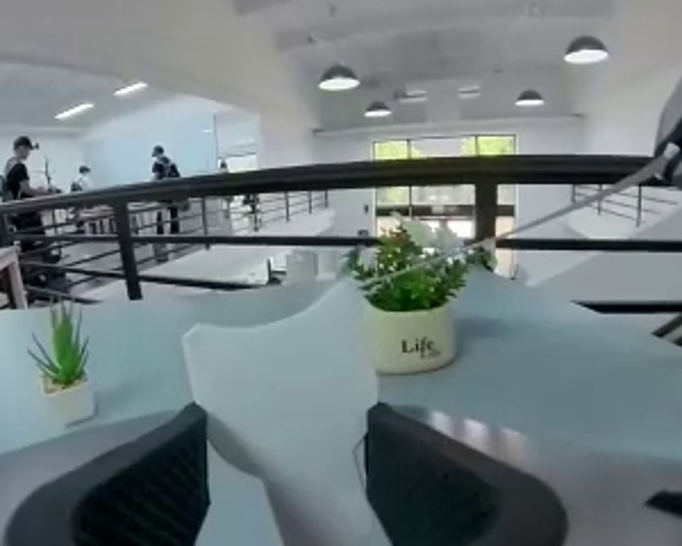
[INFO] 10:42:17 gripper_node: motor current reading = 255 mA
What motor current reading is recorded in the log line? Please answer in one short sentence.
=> The recorded motor current reading is 255 mA.
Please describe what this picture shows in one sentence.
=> The picture shows a gripper holding a white, curved-edged object over a light-coloured table with two potted plants, with a dark railing, several people and a bright, high-ceilinged interior in the background.
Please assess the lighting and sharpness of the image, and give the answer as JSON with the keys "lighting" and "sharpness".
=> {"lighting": "bright", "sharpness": "somewhat soft"}
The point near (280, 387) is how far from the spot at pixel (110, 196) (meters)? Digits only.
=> 1.51
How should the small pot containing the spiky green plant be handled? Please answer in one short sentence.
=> It should be grasped gently by the pot and kept upright, so that the leaves are not damaged and the contents do not spill.
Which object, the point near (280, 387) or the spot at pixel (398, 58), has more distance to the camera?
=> spot at pixel (398, 58)
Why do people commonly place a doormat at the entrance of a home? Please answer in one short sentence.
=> A doormat allows people to wipe dirt and moisture from their shoes before entering.
